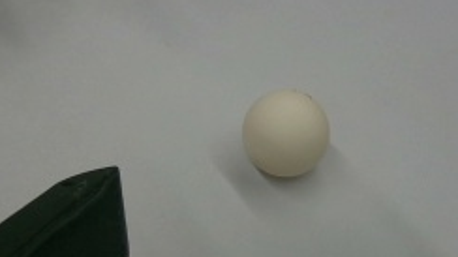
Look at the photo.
true width of the white ball (cm) = 3.8
depth to the white ball (cm) = 17.0
